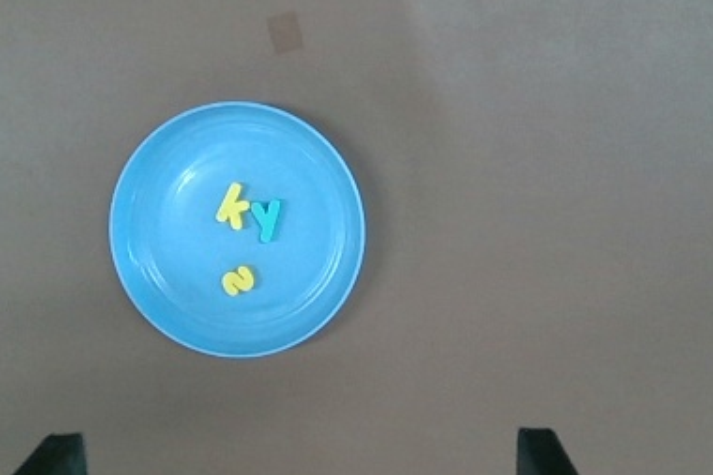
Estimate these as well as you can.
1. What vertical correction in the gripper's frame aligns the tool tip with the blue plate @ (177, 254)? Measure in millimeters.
down by 41
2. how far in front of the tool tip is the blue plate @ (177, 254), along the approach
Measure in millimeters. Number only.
412
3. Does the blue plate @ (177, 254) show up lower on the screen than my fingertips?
no
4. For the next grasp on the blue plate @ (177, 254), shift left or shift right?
left
